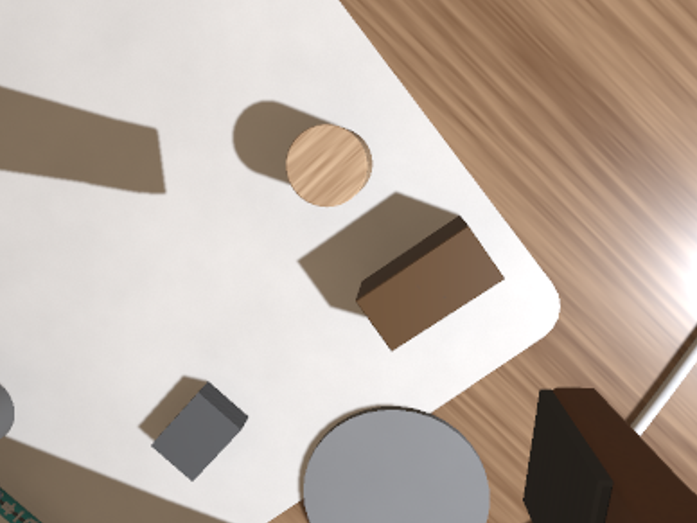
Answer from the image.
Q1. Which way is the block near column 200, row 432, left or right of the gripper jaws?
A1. left

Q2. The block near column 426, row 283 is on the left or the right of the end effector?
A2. right

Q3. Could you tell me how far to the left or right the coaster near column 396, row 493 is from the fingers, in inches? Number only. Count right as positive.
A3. +1.6

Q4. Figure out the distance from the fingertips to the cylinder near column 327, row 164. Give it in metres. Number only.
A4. 0.135

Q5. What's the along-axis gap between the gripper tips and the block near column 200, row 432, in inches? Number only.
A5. 5.7

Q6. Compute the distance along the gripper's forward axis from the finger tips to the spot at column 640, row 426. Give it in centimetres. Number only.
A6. 13.0

